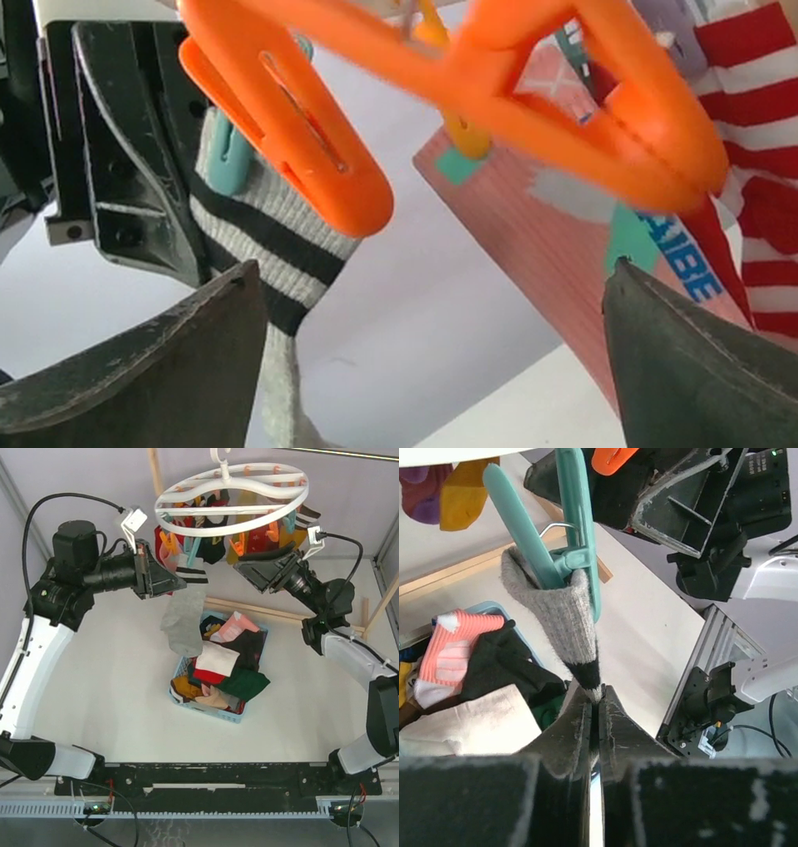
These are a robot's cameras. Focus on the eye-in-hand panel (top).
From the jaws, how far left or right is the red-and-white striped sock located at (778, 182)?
Right: 152 mm.
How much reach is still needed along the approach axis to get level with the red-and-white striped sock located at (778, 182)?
Roughly 114 mm.
